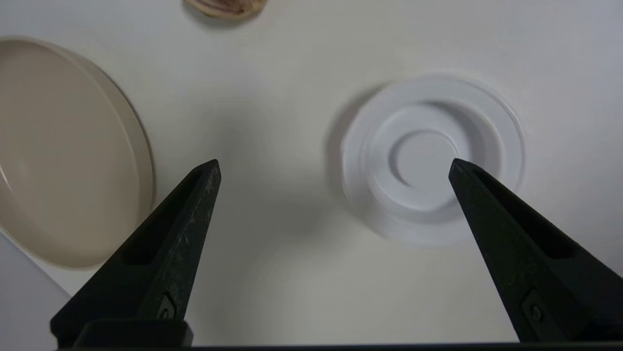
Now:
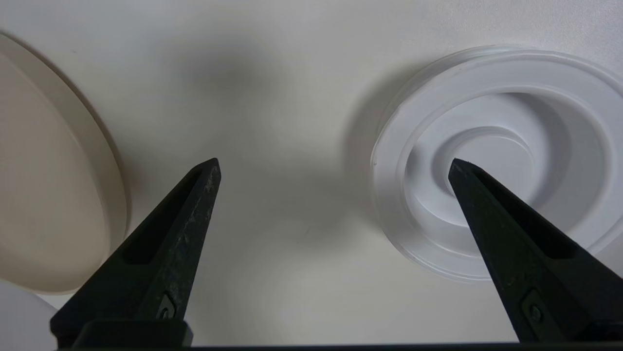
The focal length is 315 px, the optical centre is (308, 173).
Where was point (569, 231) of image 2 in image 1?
hidden
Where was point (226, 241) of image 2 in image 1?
[228, 233]
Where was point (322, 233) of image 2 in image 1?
[308, 224]
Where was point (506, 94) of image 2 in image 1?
[434, 105]
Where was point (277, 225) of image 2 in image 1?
[271, 218]
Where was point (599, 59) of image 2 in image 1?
[498, 84]
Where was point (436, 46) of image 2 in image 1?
[388, 74]
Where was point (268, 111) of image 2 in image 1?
[267, 122]
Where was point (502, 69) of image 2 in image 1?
[423, 85]
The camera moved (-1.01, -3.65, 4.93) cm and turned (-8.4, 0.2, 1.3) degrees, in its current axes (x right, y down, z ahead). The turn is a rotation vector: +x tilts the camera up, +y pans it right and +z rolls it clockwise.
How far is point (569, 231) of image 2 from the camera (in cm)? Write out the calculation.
Same point in image 1: hidden, so can't triangulate
Estimated depth ≈ 13.4 cm
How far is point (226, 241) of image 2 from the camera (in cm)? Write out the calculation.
Same point in image 1: (228, 233)
Lens distortion: small
Without the rotation = (228, 233) rotated by (8.4, -0.2, -1.3) degrees = (229, 188)
Parallax in y = 188 - 241 = -53 px
Pixels from centre = 188 - 173 = 15 px
Depth = (focal length × move down - pixels from centre × move ahead) / parallax = (315 × (-3.65) - 15 × 4.93) / (-53) = (-1149.75 - 73.95) / (-53) = -1223.7 / (-53) = 23.1 cm
